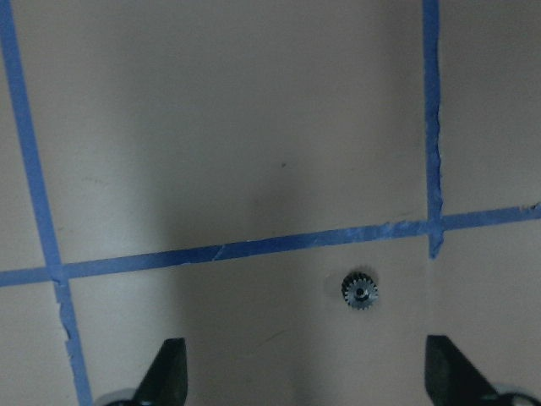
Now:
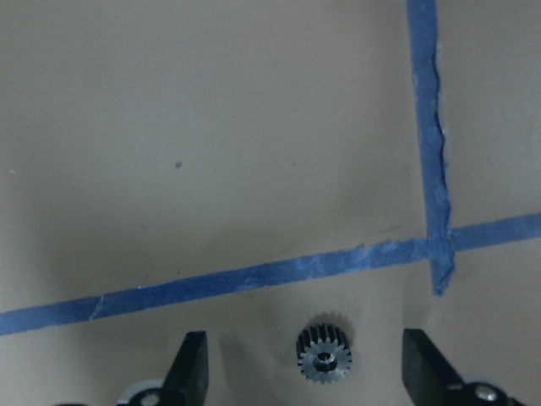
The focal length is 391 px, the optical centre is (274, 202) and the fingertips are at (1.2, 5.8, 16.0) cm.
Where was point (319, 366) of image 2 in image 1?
[357, 298]
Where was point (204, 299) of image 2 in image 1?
[287, 251]
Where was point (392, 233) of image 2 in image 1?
[406, 216]
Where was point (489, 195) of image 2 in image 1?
[466, 196]
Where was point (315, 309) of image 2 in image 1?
[356, 262]
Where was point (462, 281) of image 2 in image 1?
[447, 249]
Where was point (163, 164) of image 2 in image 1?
[273, 164]
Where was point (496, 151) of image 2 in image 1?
[472, 170]
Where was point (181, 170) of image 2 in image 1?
[284, 168]
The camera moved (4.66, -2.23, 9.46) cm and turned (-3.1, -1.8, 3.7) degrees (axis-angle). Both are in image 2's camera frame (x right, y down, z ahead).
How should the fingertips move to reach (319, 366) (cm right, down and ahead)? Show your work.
Match in image 1: (357, 298)
Lens distortion: small
Corrected for the turn = (357, 298) rotated by (3.1, 1.8, -3.7) degrees = (374, 271)
Shift in y = 271 − 366 = -95 px
Pixels from centre = 271 − 202 = 69 px
Depth = (focal length × move down − pixels from centre × move ahead) / shift = (391 × (-2.23) − 69 × 9.46) / (-95) = (-871.93 − 652.74) / (-95) = -1524.67 / (-95) = 16.0 cm
Right of the camera = (x − centre x) × depth / focal length = (319 − 274) × 16.0 / 391 = 1.8 cm
Down from the camera = (y − centre y) × depth / focal length = (366 − 202) × 16.0 / 391 = 6.7 cm
From the fingertips = (right, down, depth) − fingertips = (1.8, 6.7, 16.0) − (1.2, 5.8, 16.0) = (0.6, 0.9, 0.0) cm
If I closed now, would that point be between the fingertips? yes
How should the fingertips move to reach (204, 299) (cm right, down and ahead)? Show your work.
Match in image 1: (287, 251)
Lens distortion: small
Corrected for the turn = (287, 251) rotated by (3.1, 1.8, -3.7) degrees = (302, 228)
Shift in x = 302 − 204 = 98 px
Pixels from centre = 302 − 274 = 28 px
Depth = (focal length × move right − pixels from centre × move ahead) / shift = (391 × 4.66 − 28 × 9.46) / 98 = (1822.06 − 264.88) / 98 = 1557.18 / 98 = 15.9 cm
Right of the camera = (x − centre x) × depth / focal length = (204 − 274) × 15.9 / 391 = -2.8 cm
Down from the camera = (y − centre y) × depth / focal length = (299 − 202) × 15.9 / 391 = 3.9 cm
From the fingertips = (right, down, depth) − fingertips = (-2.8, 3.9, 15.9) − (1.2, 5.8, 16.0) = (-4.0, -1.9, -0.1) cm
If I closed now, would that point be between the fingertips? no
